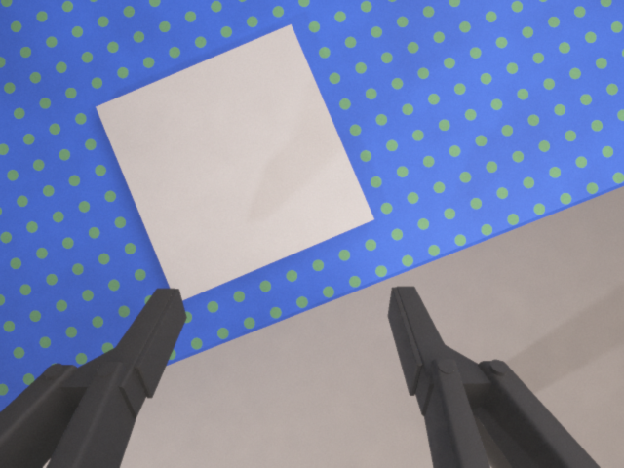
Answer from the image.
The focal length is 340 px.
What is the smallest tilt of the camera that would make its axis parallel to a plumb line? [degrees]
1
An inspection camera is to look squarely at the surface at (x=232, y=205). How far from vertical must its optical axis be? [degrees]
0
